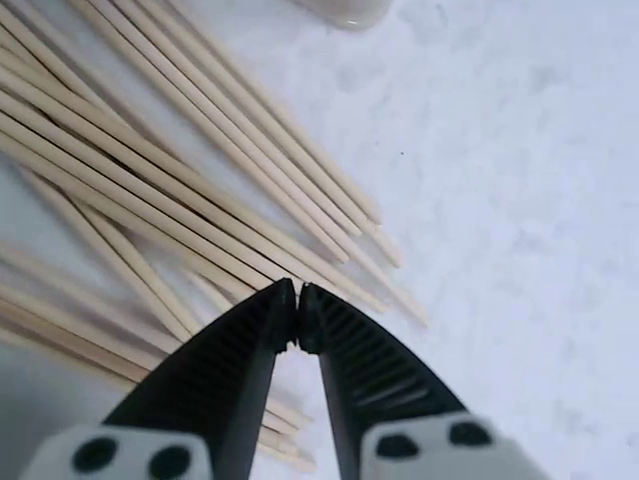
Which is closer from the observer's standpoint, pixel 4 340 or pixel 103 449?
pixel 103 449

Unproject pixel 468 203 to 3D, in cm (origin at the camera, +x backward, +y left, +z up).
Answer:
(-20.9, -6.4, 1.7)

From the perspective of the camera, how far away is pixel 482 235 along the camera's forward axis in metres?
0.21

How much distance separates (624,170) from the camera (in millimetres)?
232

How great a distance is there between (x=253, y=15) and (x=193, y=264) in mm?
110

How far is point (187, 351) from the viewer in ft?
0.34

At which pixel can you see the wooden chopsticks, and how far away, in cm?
(180,190), 17.5 cm

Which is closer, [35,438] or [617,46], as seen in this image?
[35,438]

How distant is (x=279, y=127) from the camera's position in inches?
7.35

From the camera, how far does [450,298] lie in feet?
0.66

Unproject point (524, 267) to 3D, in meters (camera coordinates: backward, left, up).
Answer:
(-0.212, -0.091, -0.013)

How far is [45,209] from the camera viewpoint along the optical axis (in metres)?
0.18

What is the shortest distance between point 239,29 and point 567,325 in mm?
201

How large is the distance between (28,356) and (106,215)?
0.201ft

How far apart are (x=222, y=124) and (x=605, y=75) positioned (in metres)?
0.20

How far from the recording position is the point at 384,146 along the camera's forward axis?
0.667 feet

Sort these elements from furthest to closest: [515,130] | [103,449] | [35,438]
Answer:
[515,130] → [35,438] → [103,449]

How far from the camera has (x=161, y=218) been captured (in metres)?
0.17
